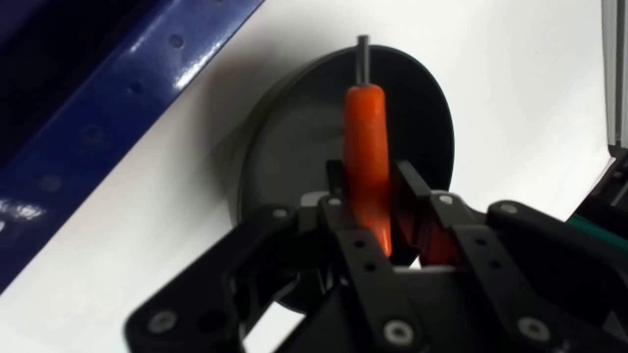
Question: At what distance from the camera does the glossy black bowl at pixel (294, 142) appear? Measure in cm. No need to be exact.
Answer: 21 centimeters

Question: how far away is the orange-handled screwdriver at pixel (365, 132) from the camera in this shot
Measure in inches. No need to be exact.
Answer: 6 inches

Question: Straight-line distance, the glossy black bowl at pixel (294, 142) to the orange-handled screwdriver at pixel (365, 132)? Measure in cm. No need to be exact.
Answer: 7 centimeters

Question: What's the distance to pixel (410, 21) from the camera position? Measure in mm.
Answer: 224 millimeters

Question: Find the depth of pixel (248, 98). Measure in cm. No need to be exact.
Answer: 18 centimeters

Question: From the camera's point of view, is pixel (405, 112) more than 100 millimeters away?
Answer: Yes

